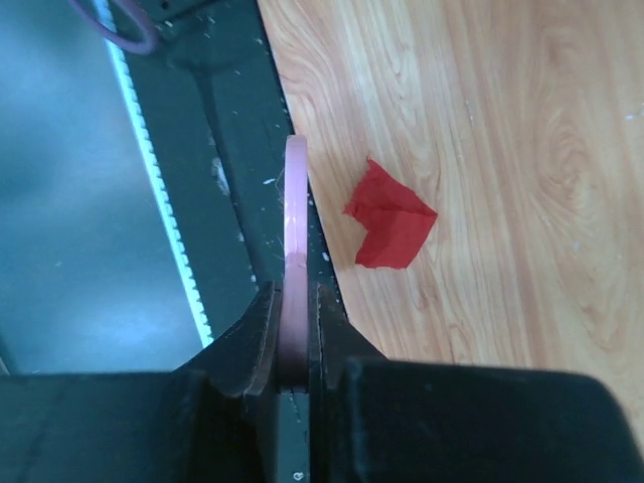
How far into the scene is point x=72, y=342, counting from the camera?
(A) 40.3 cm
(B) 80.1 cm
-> A
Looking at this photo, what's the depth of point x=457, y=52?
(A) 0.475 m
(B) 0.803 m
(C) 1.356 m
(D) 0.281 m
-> D
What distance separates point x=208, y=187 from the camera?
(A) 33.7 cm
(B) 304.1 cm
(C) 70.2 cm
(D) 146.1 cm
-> A
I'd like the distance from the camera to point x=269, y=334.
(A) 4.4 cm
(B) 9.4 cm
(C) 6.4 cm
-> B
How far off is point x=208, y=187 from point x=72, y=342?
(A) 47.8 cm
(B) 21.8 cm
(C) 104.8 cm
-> B
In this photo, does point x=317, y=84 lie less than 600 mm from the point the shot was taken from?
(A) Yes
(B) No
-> A
